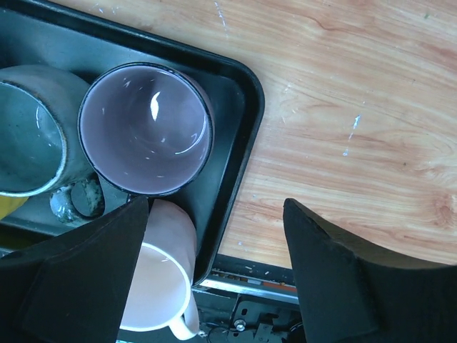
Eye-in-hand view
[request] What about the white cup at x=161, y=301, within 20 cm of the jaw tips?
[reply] yes
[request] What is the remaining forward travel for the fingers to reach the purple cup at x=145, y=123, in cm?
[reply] about 12.0 cm
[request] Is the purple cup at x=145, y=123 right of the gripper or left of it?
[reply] left
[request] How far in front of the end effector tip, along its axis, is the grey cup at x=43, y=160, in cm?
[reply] about 8.3 cm
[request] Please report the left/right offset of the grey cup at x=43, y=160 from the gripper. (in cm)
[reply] 15.6 cm to the left
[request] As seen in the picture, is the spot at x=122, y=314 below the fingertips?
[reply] yes
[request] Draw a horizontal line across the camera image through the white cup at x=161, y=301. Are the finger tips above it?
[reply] yes
